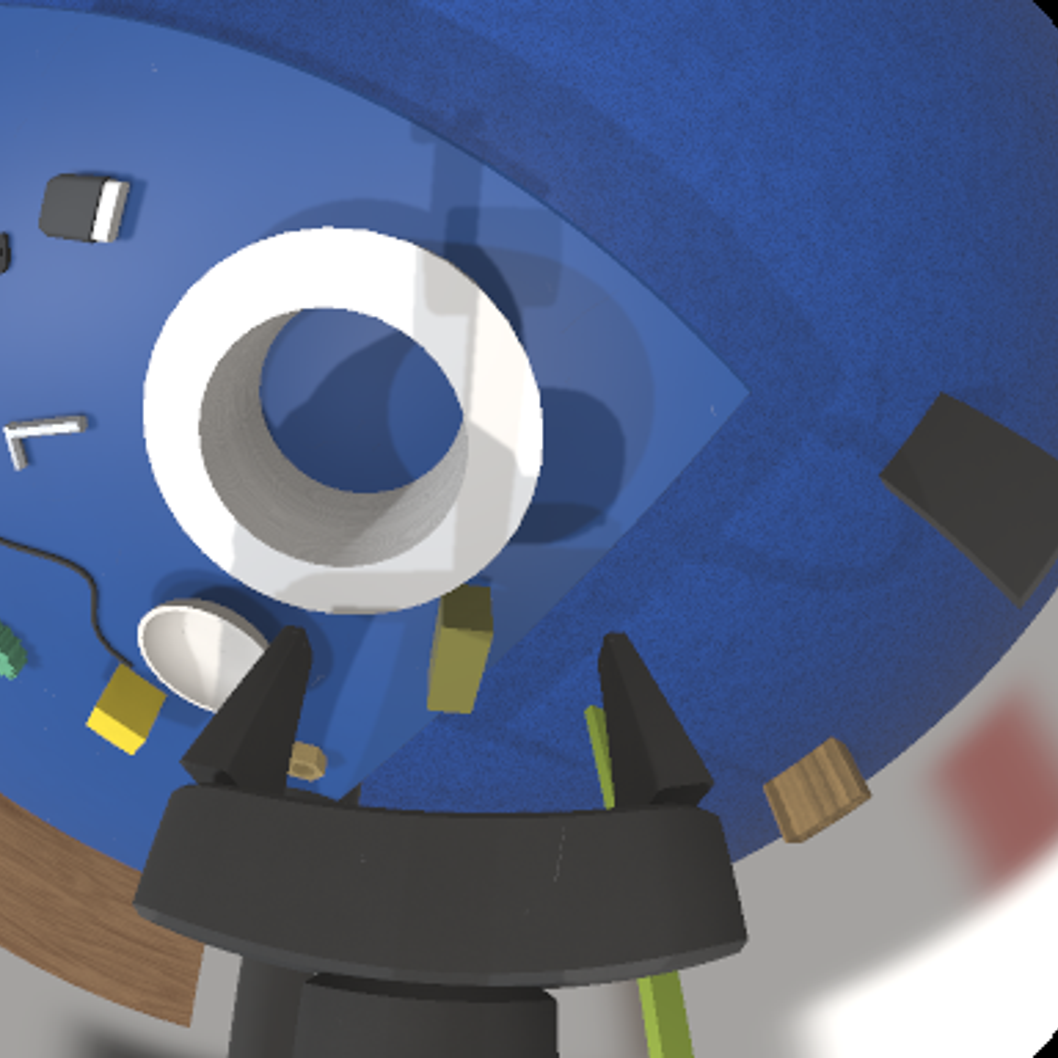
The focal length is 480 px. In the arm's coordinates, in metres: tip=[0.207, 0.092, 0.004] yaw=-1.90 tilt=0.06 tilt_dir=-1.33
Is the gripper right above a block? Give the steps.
Block: at (458, 648)
Going straight down, the gripper lands at: (453, 537)
Error right in the picture ≈ 0.001 m
Error up in the picture ≈ -0.034 m
Picture right, in the arm's axes = (cos(yaw), sin(yaw)) = (cos(-1.90), sin(-1.90)) = (-0.323, -0.946)
Picture up, in the arm's axes = (-sin(yaw), cos(yaw)) = (0.946, -0.323)
Move = error right * picture right + error up * picture up = 0.001 * (-0.323, -0.946) + (-0.034) * (0.946, -0.323) = (-0.032, 0.010) m
Target = tip + move = (0.207, 0.092) + (-0.032, 0.010) = (0.175, 0.102) m
Length of the move = sqrt((-0.032)^2 + 0.010^2) = 0.034 m
Lined up (within 0.02 m)? 0.034 >= 0.02, so no
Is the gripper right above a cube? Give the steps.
Cube: at (128, 709)
Going straight down, the gripper lands at: (453, 537)
Error right in the picture ≈ -0.202 m
Error up in the picture ≈ -0.105 m
Picture right, in the arm's axes = (cos(yaw), sin(yaw)) = (cos(-1.90), sin(-1.90)) = (-0.323, -0.946)
Picture up, in the arm's axes = (-sin(yaw), cos(yaw)) = (0.946, -0.323)
Move = error right * picture right + error up * picture up = -0.202 * (-0.323, -0.946) + (-0.105) * (0.946, -0.323) = (-0.034, 0.225) m
Target = tip + move = (0.207, 0.092) + (-0.034, 0.225) = (0.173, 0.317) m
Length of the move = sqrt((-0.034)^2 + 0.225^2) = 0.228 m
Lined up (within 0.02 m)? 0.228 >= 0.02, so no
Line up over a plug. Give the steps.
Plug: at (84, 208)
Going straight down, the gripper lands at: (453, 537)
Error right in the picture ≈ -0.132 m
Error up in the picture ≈ 0.149 m
Picture right, in the arm's axes = (cos(yaw), sin(yaw)) = (cos(-1.90), sin(-1.90)) = (-0.323, -0.946)
Picture up, in the arm's axes = (-sin(yaw), cos(yaw)) = (0.946, -0.323)
Move = error right * picture right + error up * picture up = -0.132 * (-0.323, -0.946) + 0.149 * (0.946, -0.323) = (0.184, 0.077) m
Target = tip + move = (0.207, 0.092) + (0.184, 0.077) = (0.391, 0.169) m
Length of the move = sqrt(0.184^2 + 0.077^2) = 0.199 m
Lined up to begin with (within 0.02 m)? 0.199 >= 0.02, so no
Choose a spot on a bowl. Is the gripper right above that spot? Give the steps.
Bowl: at (199, 648)
Going straight down, the gripper lands at: (453, 537)
Error right in the picture ≈ -0.139 m
Error up in the picture ≈ -0.066 m
Picture right, in the arm's axes = (cos(yaw), sin(yaw)) = (cos(-1.90), sin(-1.90)) = (-0.323, -0.946)
Picture up, in the arm's axes = (-sin(yaw), cos(yaw)) = (0.946, -0.323)
Move = error right * picture right + error up * picture up = -0.139 * (-0.323, -0.946) + (-0.066) * (0.946, -0.323) = (-0.018, 0.153) m
Target = tip + move = (0.207, 0.092) + (-0.018, 0.153) = (0.189, 0.245) m
Length of the move = sqrt((-0.018)^2 + 0.153^2) = 0.154 m
Lined up (within 0.02 m)? 0.154 >= 0.02, so no
